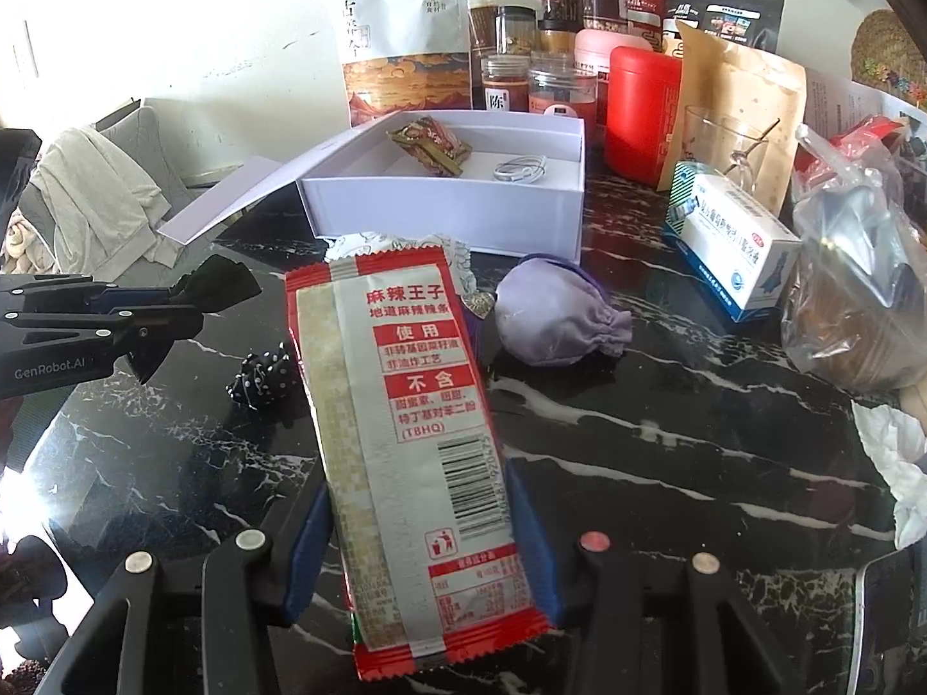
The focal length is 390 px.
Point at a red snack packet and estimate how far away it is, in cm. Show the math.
Location: (411, 429)
Opposite edges: (325, 478), (495, 438)
Size in the image = √((495 − 325)² + (478 − 438)²) = 175 px
Physical size ≈ 5.0 cm
Distance from the camera = focal length × physical size / size in the image = 390 × 5.0 / 175 = 11.1 cm
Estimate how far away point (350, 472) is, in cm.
10.6
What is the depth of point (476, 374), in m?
0.122
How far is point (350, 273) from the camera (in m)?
0.133
